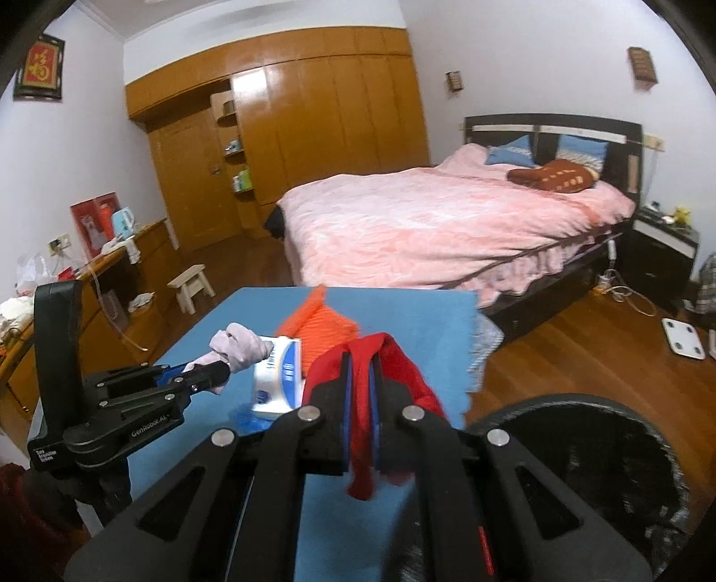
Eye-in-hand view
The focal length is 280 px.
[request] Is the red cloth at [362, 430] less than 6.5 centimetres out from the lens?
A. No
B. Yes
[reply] A
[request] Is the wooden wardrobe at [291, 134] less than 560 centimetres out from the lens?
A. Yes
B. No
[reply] A
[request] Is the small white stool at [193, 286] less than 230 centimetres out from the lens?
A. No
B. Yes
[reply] B
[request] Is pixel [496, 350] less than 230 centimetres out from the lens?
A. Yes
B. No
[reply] A
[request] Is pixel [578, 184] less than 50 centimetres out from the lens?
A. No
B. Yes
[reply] A
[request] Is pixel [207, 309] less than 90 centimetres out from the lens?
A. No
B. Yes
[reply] A
